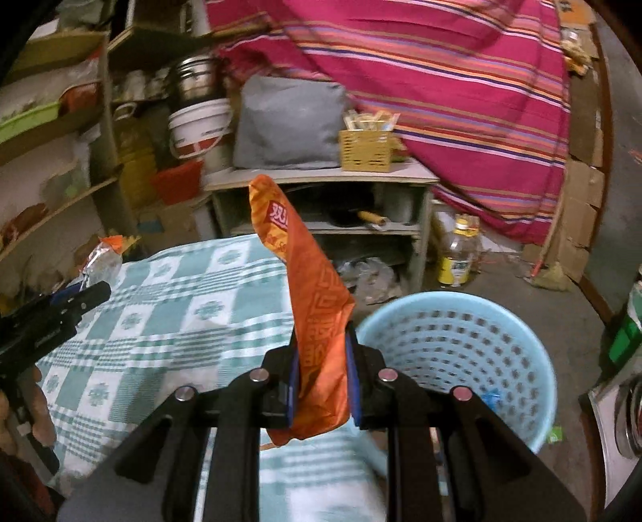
Checking pixel 462,114 against pixel 455,335, the farther from the camera turns out to be pixel 462,114.
The estimated depth of pixel 496,236 from the camera is 1164 millimeters.
Between pixel 455,335 and pixel 419,310, the distance is 82 millimeters.
In camera coordinates, pixel 419,310 has a depth of 303 millimeters.
